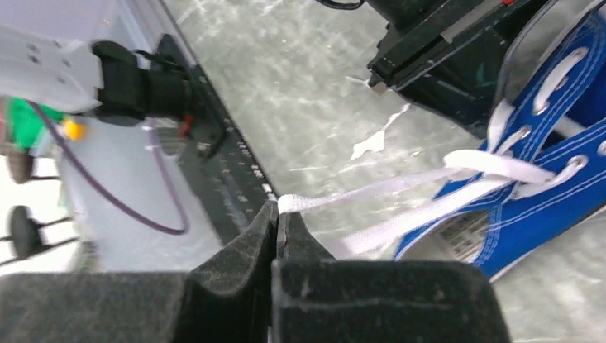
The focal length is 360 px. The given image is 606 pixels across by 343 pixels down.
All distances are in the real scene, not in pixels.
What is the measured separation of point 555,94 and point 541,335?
6.74 inches

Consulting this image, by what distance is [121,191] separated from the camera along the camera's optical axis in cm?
65.0

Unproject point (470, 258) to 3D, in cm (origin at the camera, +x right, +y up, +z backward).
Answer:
(12.4, -6.4, -26.7)

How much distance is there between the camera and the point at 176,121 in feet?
1.617

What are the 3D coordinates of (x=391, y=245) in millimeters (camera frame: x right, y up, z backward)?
(78, -66, -319)

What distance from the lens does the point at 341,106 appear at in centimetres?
34.5

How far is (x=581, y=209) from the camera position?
207 millimetres

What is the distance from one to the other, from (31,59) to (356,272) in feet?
1.245

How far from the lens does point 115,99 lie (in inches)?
14.97

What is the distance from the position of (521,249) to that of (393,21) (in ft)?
0.509

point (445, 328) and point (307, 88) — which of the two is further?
point (307, 88)

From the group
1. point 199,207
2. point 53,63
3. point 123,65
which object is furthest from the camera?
point 199,207

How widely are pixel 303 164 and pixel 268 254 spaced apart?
28.9cm

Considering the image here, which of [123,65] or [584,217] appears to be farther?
[123,65]

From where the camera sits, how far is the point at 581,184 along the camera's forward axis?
199mm

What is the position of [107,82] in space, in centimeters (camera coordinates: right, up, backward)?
(-20.8, 9.5, -37.3)

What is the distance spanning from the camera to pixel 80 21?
63.1cm

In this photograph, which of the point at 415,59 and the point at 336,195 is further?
the point at 336,195

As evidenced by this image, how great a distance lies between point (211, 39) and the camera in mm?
460

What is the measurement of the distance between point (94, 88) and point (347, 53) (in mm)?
257

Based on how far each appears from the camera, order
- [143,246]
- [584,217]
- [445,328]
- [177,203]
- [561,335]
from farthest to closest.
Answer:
[143,246] → [177,203] → [561,335] → [584,217] → [445,328]

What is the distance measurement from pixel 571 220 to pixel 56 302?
25.6cm

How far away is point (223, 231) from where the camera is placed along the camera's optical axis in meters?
0.465
